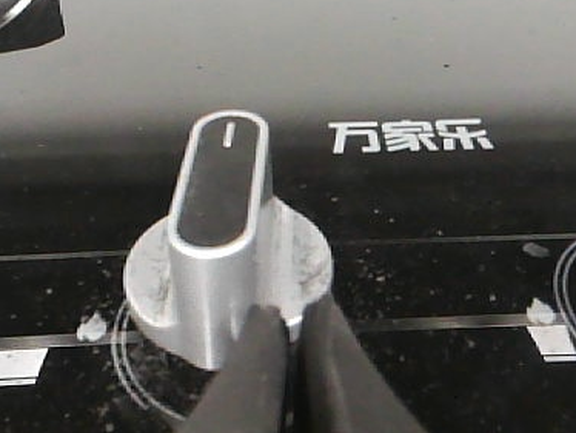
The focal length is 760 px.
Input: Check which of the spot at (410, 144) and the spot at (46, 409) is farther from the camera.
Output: The spot at (410, 144).
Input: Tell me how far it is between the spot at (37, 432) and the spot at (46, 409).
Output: Approximately 0.005 metres.
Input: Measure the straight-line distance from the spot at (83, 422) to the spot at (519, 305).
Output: Approximately 0.097 metres.
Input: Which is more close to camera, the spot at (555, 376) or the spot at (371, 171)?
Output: The spot at (555, 376).
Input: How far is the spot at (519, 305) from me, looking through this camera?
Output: Approximately 0.176 metres.
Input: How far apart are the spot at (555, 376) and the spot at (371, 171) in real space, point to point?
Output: Approximately 0.078 metres.
